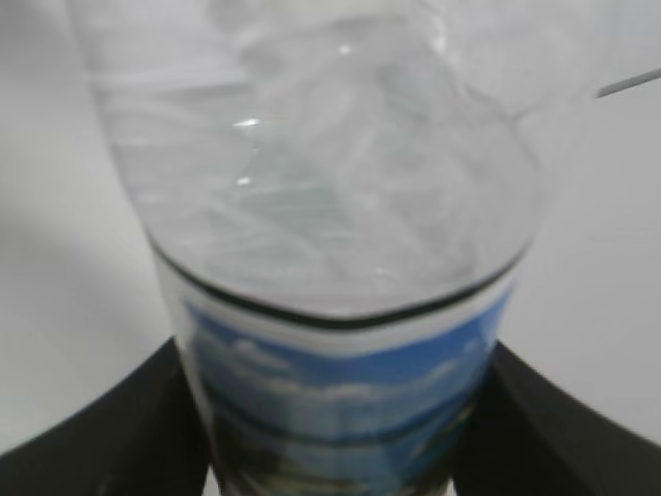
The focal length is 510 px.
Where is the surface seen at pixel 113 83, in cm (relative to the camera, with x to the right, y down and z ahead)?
(-11.8, -7.9, 27.5)

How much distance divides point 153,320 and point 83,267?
4.5cm

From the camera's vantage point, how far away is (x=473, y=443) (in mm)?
88

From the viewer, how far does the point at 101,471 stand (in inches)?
2.40

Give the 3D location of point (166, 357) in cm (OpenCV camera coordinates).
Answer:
(-3.0, 2.3, 9.3)

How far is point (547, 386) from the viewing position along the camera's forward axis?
3.28 inches

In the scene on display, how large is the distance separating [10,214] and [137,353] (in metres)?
0.085

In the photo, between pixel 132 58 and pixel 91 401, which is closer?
pixel 91 401

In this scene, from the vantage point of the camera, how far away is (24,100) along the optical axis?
0.232m

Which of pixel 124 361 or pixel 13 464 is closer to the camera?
pixel 13 464

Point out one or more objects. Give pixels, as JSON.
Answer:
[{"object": "bottle", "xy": [332, 196]}]

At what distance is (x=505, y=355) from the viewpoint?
0.092m

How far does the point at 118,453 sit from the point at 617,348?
308 mm

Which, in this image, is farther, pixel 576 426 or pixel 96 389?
pixel 96 389

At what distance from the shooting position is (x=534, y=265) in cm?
31.6

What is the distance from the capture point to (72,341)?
222mm

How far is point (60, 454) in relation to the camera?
0.215ft

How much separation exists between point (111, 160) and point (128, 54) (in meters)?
0.062
